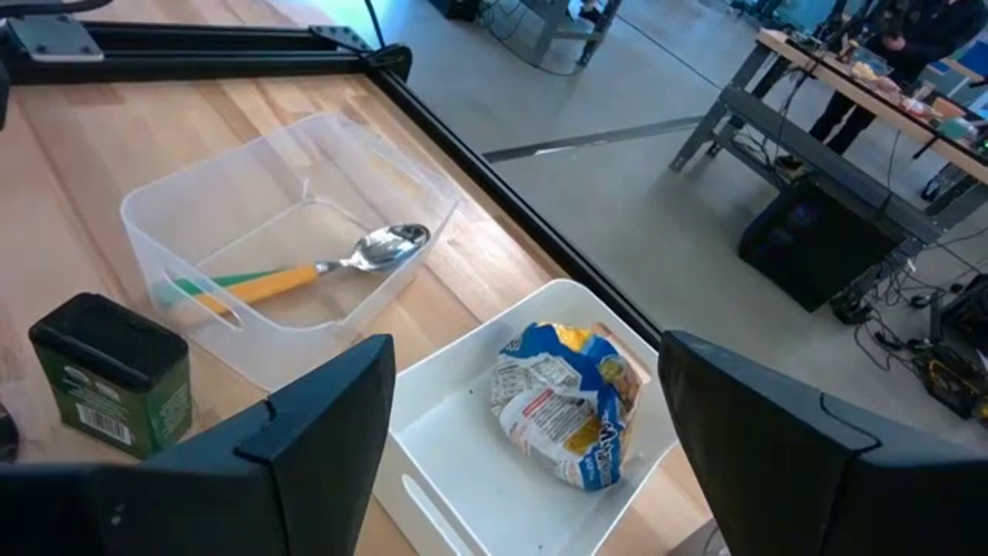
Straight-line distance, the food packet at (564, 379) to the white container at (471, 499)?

approx 0.100 meters

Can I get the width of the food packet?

Roughly 0.089 meters.

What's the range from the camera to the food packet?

About 0.306 meters from the camera.

